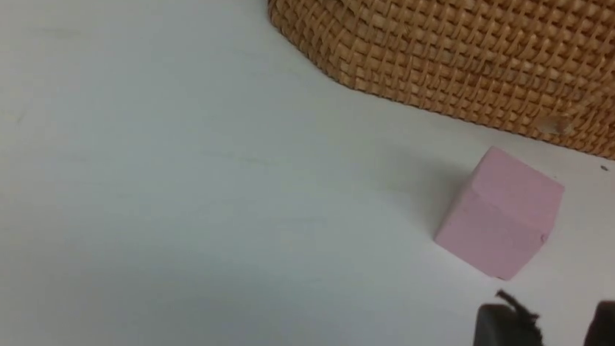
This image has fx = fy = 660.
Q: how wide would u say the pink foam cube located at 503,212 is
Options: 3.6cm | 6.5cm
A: 3.6cm
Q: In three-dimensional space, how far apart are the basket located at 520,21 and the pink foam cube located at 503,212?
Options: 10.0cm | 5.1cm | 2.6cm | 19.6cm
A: 10.0cm
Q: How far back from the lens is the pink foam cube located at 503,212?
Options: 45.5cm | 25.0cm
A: 25.0cm
